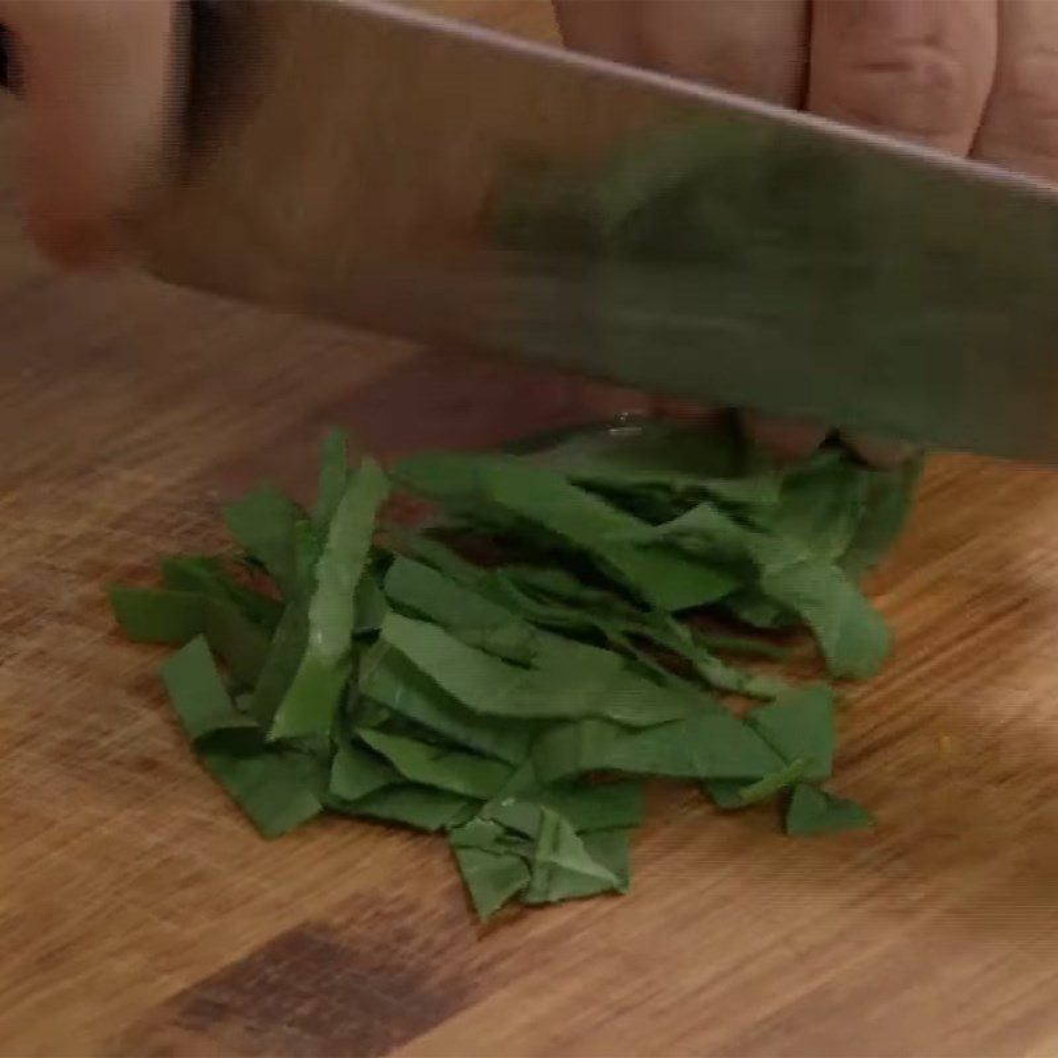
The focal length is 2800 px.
The leafy green vegetable at pixel x=528, y=644 — how wide is it in reality in centimetres? Number only. Answer: 8.7
What depth does the camera see the leafy green vegetable at pixel x=528, y=644 at in centimetres? Number only. Answer: 34.2
How far is the chopped green leaf at pixel x=333, y=610 from me, looking through this camera in centimetres? Number only. Answer: 33.8
